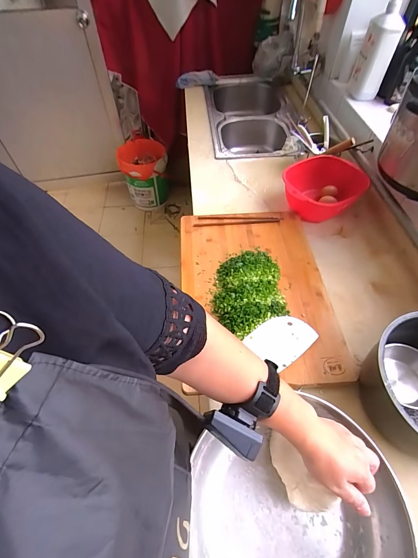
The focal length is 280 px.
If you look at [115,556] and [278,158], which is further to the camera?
[278,158]

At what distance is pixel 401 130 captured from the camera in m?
0.623

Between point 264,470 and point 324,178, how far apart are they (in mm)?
810

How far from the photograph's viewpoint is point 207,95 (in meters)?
1.240

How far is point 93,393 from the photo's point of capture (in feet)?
0.577

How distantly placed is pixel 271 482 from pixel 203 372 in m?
0.297

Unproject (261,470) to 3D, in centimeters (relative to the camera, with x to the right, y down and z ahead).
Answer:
(8.7, 31.8, 47.1)

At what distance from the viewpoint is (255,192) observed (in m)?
0.923

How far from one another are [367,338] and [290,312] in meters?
0.173

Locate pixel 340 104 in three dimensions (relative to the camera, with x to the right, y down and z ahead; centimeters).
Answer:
(49.5, -65.5, 106.5)

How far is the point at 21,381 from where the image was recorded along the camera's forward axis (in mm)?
142

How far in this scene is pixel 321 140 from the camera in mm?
986

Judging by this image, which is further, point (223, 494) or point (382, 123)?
point (382, 123)

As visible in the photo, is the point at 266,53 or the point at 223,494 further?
the point at 266,53

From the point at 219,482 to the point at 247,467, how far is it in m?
0.051

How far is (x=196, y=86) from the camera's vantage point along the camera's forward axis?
1.339m

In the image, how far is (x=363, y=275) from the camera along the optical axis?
720 millimetres

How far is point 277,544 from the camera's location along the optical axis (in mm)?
419

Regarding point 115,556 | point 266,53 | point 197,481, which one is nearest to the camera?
point 115,556

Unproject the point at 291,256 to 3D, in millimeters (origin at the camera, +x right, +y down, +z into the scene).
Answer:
(212, -57, 727)

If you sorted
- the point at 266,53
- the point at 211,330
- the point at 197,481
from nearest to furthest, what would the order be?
1. the point at 211,330
2. the point at 197,481
3. the point at 266,53

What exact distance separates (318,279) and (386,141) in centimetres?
38.4

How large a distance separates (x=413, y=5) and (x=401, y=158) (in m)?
0.760
